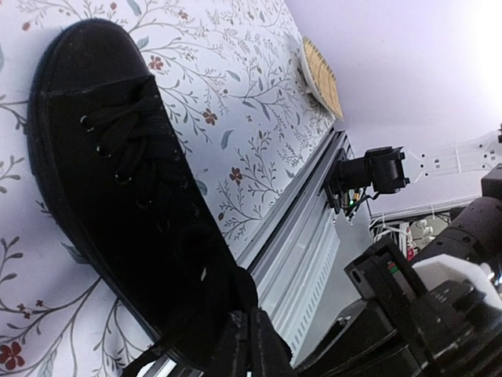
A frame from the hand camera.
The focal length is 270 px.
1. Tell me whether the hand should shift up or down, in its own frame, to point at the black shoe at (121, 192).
It's up in the gripper's frame.
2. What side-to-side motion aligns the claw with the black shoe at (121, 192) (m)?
About 0.062 m left.
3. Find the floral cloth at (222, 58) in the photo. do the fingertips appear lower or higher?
In the photo, the fingertips appear lower than the floral cloth at (222, 58).
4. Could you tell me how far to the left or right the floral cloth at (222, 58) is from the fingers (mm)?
Estimate: 32 mm left.
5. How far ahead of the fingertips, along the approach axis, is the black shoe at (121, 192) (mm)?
Roughly 44 mm ahead of the tips.
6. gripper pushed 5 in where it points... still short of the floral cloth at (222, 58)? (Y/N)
Y
